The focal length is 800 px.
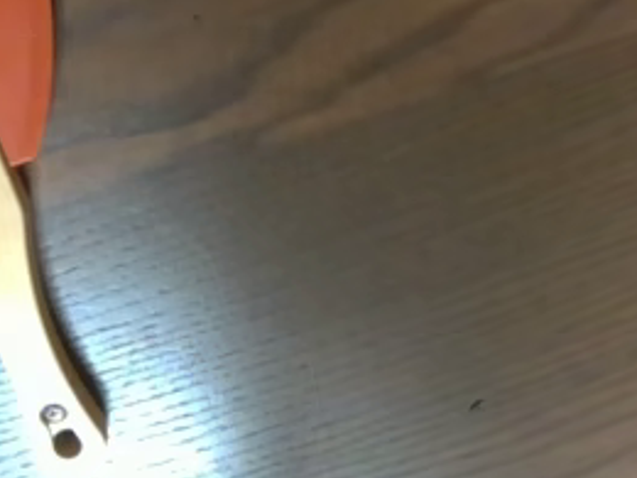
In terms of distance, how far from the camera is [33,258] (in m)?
0.244

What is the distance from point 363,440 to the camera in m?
0.300

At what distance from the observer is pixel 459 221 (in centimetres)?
28.0

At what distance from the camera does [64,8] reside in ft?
0.765

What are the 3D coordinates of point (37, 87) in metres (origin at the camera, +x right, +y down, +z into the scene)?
(-0.082, -0.044, 0.226)

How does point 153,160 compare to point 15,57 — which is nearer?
point 15,57

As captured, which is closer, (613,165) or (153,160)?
(153,160)

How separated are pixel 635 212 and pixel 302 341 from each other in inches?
4.89

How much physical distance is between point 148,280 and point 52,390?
0.159 feet

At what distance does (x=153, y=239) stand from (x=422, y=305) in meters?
0.098

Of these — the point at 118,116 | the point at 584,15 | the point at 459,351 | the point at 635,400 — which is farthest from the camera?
the point at 635,400

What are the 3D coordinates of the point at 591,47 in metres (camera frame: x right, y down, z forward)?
(0.086, -0.060, 0.270)

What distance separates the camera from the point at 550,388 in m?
0.308

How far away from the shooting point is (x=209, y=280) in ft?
0.880

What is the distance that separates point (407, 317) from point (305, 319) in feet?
0.122

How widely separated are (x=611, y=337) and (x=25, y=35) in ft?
0.751

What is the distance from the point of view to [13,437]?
0.271 metres

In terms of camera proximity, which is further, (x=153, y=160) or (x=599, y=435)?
(x=599, y=435)

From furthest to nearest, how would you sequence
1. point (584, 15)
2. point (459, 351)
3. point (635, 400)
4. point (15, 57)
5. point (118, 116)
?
point (635, 400) → point (459, 351) → point (584, 15) → point (118, 116) → point (15, 57)

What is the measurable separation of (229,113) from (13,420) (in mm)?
132

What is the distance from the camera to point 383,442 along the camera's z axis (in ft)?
0.990

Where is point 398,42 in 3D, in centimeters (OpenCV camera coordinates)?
(2.4, -6.0, 25.7)

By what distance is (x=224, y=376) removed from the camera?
0.919 ft
